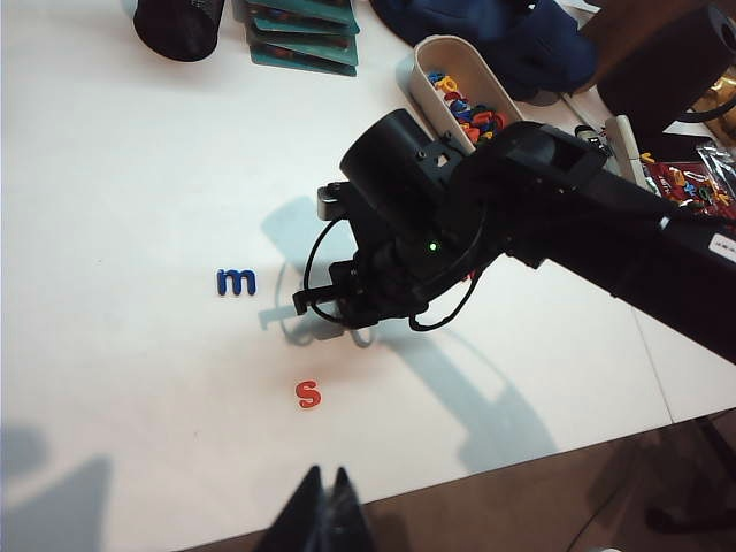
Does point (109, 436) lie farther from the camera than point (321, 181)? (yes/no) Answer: no
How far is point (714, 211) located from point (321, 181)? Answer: 0.689 m
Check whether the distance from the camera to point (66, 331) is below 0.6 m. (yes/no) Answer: yes
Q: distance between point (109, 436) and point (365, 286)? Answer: 0.227 m
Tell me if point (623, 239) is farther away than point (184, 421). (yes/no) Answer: no
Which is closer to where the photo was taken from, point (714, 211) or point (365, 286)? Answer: point (365, 286)
